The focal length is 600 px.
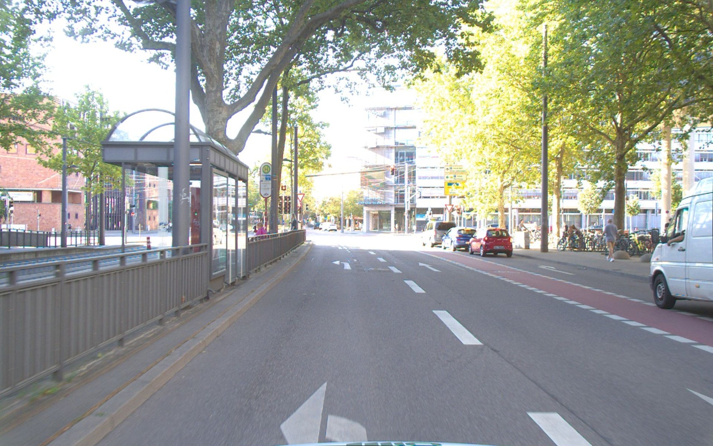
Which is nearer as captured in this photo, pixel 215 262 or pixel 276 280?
pixel 215 262

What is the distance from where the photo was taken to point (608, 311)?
11.5 metres

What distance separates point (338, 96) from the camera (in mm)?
28892

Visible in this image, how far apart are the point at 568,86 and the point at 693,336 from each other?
22.9 metres

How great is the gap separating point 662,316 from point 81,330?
980cm

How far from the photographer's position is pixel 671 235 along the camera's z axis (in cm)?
1190

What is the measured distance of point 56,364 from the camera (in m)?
4.86

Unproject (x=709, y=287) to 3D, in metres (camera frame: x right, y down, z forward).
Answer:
(6.08, 1.15, 10.52)

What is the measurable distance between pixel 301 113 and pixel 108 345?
34.5 meters

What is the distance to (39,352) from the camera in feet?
15.1

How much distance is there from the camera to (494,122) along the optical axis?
38.5 meters

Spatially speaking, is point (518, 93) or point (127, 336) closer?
point (127, 336)

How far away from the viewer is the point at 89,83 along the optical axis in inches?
1508

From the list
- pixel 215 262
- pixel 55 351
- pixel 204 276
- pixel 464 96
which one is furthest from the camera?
pixel 464 96

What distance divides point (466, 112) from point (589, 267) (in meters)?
22.0

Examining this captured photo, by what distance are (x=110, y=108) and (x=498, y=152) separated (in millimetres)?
26627

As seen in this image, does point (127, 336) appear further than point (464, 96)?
No

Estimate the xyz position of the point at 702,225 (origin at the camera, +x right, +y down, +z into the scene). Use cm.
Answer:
(615, 11, 1085)

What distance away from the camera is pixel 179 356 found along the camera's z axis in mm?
6285

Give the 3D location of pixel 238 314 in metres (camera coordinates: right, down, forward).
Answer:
(-1.97, 1.44, 9.55)

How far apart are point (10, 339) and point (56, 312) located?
70 cm

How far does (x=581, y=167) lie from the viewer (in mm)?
50210

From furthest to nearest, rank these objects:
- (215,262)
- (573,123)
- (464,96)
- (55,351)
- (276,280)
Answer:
(464,96) > (573,123) > (276,280) > (215,262) > (55,351)
